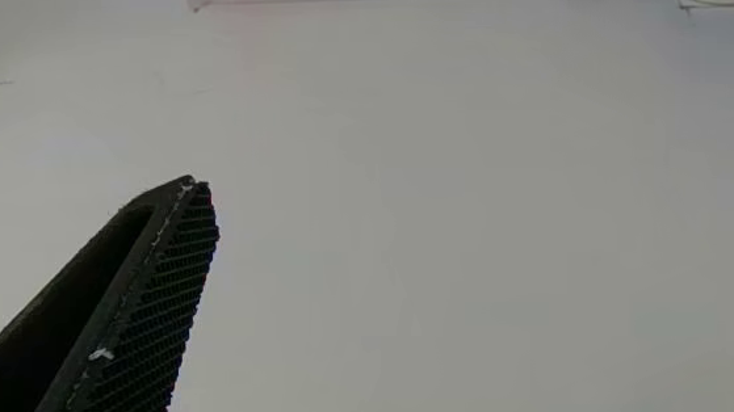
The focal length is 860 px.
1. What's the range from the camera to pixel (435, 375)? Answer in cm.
Approximately 28.3 cm.
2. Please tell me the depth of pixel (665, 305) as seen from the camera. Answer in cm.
Close to 29.6 cm.
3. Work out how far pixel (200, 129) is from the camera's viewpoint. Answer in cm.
About 42.9 cm.
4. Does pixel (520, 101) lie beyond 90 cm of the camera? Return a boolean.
false
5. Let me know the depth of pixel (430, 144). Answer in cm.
It's 39.7 cm away.
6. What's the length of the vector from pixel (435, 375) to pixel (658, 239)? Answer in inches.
4.3 in or so.
